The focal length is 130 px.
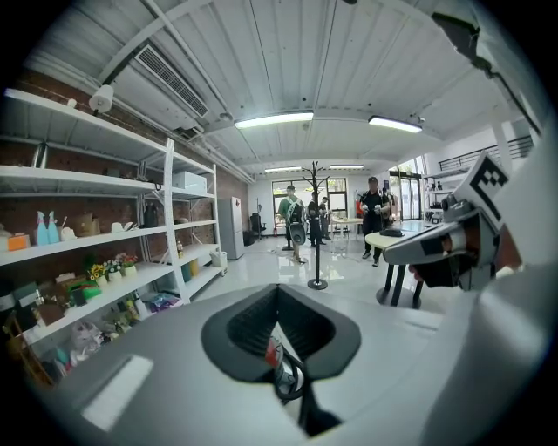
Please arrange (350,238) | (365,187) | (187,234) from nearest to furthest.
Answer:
(187,234), (350,238), (365,187)

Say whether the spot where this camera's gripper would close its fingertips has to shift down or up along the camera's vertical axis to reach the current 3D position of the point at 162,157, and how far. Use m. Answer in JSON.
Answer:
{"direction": "up", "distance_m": 0.787}

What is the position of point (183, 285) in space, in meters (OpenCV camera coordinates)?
(-1.011, 0.660, 1.147)

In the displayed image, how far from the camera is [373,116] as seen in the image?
1.381 metres

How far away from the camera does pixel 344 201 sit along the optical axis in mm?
5030

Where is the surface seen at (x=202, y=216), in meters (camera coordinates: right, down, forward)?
(-1.559, -0.144, 2.486)

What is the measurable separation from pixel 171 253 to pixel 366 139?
167.59 inches

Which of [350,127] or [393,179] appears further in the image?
[393,179]

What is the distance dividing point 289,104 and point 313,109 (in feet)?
1.271

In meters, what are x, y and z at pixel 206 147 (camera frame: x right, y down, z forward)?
(-1.408, -1.480, 2.167)

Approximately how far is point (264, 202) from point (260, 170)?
128.8 cm

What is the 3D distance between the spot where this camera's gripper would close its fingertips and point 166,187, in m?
1.481

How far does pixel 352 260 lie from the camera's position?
233.6 cm

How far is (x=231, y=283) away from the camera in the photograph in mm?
1810

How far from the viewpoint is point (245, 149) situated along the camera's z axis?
3.086m

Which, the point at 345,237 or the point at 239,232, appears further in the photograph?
the point at 345,237

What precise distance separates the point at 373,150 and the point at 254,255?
449.5cm

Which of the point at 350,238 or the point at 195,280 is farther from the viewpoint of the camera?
the point at 350,238

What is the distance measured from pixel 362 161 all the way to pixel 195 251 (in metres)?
5.380

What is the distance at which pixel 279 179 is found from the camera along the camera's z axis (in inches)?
201.68

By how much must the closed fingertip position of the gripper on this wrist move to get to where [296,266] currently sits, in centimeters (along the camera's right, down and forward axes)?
(33.2, 74.4, 226.2)

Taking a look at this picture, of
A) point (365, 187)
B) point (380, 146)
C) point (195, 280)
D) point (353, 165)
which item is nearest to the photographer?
point (195, 280)

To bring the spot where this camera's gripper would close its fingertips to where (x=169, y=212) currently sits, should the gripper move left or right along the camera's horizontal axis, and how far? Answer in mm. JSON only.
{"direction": "left", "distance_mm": 1072}

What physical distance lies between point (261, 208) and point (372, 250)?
411.7cm

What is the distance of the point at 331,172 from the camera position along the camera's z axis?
497.1 centimetres

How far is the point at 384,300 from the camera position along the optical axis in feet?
3.557

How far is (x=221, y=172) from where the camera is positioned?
3289 mm
